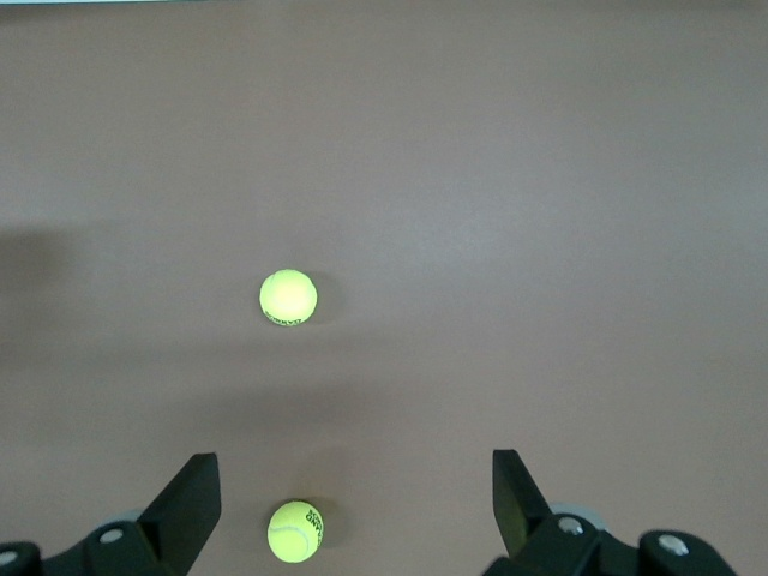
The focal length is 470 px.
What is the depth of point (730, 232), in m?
0.598
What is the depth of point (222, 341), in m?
0.593
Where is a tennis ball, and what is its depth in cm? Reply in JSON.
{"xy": [294, 534], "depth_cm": 54.0}
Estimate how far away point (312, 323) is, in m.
0.594
